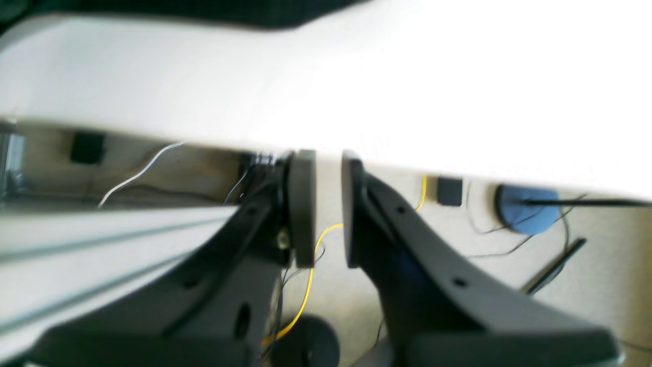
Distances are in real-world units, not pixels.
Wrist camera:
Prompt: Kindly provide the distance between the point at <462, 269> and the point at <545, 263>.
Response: 121.2 centimetres

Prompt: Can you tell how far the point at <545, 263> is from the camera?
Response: 97.9 centimetres

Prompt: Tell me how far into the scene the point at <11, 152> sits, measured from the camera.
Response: 86.0 centimetres

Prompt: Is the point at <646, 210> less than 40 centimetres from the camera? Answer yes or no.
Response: no

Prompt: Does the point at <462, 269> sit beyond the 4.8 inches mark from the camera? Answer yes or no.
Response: no

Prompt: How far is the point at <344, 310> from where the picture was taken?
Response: 91.1 centimetres

